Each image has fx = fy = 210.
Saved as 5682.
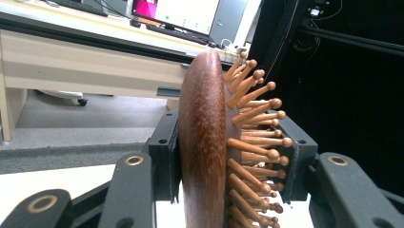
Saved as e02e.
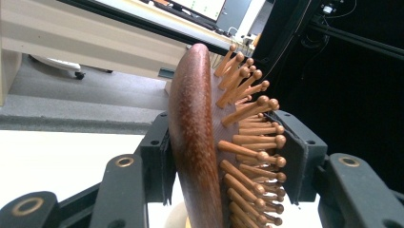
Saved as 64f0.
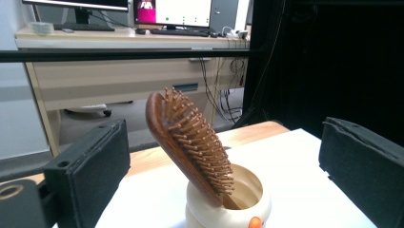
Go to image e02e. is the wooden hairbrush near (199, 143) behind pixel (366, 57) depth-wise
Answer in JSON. {"result": false}
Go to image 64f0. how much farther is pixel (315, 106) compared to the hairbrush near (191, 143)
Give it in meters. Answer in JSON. {"result_m": 1.202}
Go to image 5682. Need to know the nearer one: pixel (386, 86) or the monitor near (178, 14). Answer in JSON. {"result": "pixel (386, 86)"}
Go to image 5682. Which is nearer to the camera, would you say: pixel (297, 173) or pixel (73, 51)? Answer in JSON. {"result": "pixel (297, 173)"}
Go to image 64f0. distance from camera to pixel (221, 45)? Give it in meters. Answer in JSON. {"result_m": 1.514}
